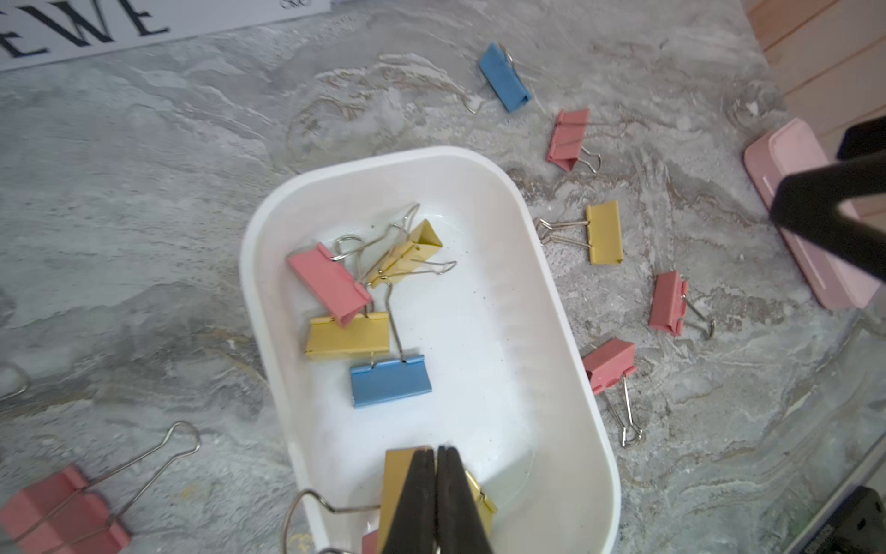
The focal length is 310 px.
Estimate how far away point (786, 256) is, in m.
0.347
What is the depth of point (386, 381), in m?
0.198
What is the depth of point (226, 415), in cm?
18.6
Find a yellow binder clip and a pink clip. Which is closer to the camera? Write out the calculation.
Yellow binder clip: at (604, 220), depth ≈ 26.6 cm
Pink clip: at (339, 293), depth ≈ 18.8 cm
Depths: 18.8 < 26.6
Closer to the camera: pink clip
